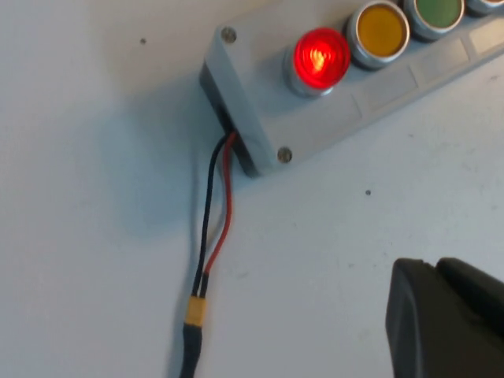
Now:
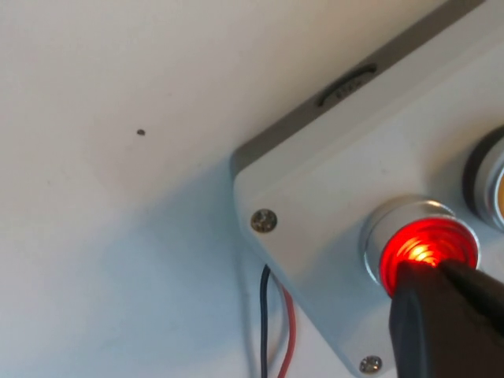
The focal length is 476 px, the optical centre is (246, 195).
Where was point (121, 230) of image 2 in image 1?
[113, 111]
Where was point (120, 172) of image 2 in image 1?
[122, 68]
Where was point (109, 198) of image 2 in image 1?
[110, 85]
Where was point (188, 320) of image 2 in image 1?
[149, 194]
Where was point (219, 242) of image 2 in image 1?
[183, 134]
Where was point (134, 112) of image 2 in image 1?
[141, 29]
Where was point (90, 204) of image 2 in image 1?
[95, 86]
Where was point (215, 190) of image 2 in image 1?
[187, 94]
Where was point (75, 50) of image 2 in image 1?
out of view
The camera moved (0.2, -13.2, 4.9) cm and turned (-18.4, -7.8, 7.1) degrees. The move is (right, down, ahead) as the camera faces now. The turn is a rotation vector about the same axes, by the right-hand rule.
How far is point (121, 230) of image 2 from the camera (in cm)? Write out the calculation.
Same point in image 1: (113, 111)
Lens distortion: small
With the camera's turn undone = (113, 111) rotated by (18.4, 7.8, -7.1) degrees = (150, -41)
Parallax in y = -41 − 230 = -271 px
Pixels from centre = -41 − 195 = -236 px
Depth = (focal length × move down − pixels from centre × move ahead) ÷ parallax = (476 × (-13.2) − (-236) × 4.9) ÷ (-271) = (-6283.2 − (-1156.4)) ÷ (-271) = -5126.8 ÷ (-271) = 18.9 cm
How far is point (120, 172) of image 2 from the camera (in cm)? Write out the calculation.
Same point in image 1: (122, 68)
Lens distortion: small
With the camera's turn undone = (122, 68) rotated by (18.4, 7.8, -7.1) degrees = (150, -95)
Parallax in y = -95 − 172 = -267 px
Pixels from centre = -95 − 195 = -290 px
Depth = (focal length × move down − pixels from centre × move ahead) ÷ parallax = (476 × (-13.2) − (-290) × 4.9) ÷ (-267) = (-6283.2 − (-1421)) ÷ (-267) = -4862.2 ÷ (-267) = 18.2 cm
